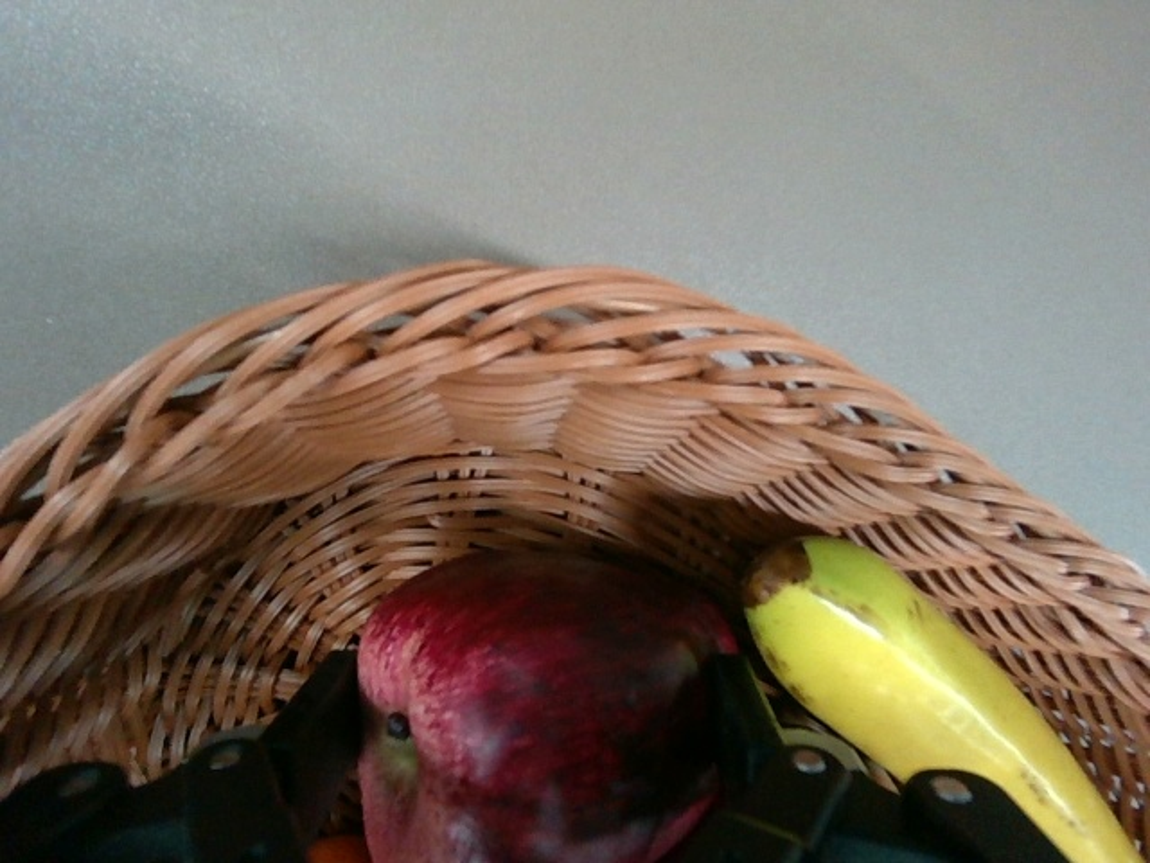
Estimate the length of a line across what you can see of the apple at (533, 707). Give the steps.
Physical size ≈ 6.4 cm
Edges: (365, 707), (707, 707)
Size in pixels = 707 − 365 = 342 px
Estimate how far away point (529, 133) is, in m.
0.163
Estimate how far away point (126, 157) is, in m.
0.148
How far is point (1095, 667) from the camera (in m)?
0.164
